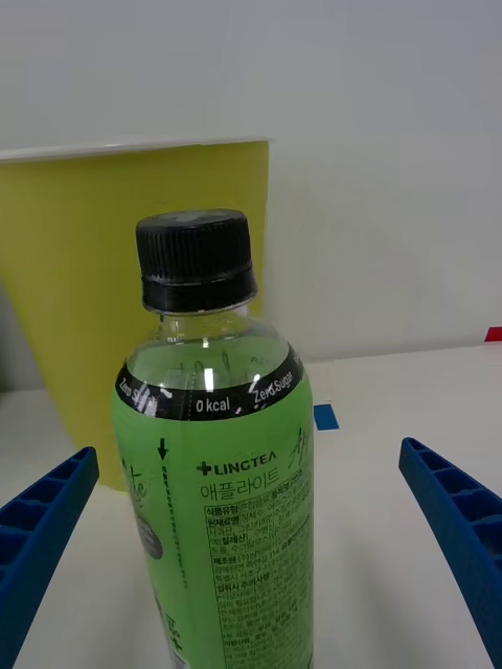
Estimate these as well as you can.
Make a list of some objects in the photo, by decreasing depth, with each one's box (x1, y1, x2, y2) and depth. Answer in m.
- yellow paper cup: [0, 141, 269, 489]; 0.218 m
- green plastic bottle: [112, 210, 314, 669]; 0.103 m

